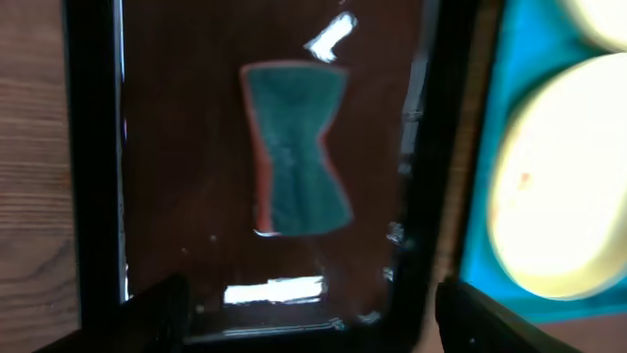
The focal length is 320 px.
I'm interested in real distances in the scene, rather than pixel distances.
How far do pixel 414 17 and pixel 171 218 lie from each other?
0.18 m

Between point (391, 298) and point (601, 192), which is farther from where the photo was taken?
point (601, 192)

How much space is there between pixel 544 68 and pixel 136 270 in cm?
29.7

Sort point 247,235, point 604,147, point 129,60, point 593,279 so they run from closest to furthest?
point 129,60, point 247,235, point 604,147, point 593,279

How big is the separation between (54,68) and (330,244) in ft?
0.58

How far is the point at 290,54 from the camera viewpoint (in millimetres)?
176

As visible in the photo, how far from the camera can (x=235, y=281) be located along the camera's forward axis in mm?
197

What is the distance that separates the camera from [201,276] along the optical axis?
19.0 cm

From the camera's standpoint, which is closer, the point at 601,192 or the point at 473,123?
the point at 473,123

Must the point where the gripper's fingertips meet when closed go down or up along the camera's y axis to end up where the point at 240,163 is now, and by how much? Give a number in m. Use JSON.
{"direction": "up", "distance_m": 0.042}

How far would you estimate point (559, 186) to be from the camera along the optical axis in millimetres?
245

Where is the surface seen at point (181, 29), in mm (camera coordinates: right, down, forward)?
(-67, -75, 160)

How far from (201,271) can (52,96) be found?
0.390 ft

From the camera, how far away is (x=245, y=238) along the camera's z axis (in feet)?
0.63

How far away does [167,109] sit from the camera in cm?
16.6

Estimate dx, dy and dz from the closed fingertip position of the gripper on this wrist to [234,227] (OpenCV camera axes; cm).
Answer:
(-4.7, -0.4, 9.4)

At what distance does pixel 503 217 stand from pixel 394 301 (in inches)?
4.09

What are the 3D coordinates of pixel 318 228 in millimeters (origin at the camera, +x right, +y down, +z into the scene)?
(3, 33, 204)

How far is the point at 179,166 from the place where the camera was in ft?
0.57

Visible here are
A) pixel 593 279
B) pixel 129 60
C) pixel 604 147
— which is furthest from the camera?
pixel 593 279

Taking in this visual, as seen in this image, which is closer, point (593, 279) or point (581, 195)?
point (581, 195)

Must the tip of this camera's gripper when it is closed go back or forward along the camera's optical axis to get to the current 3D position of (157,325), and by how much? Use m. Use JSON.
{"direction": "back", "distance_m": 0.020}

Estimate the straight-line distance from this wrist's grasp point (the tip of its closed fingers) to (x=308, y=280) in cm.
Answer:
12.0

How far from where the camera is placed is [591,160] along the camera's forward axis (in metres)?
0.25

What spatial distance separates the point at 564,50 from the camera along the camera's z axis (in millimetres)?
224

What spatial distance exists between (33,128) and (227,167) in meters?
0.10

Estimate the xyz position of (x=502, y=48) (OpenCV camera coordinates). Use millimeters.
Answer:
(125, -86, 211)
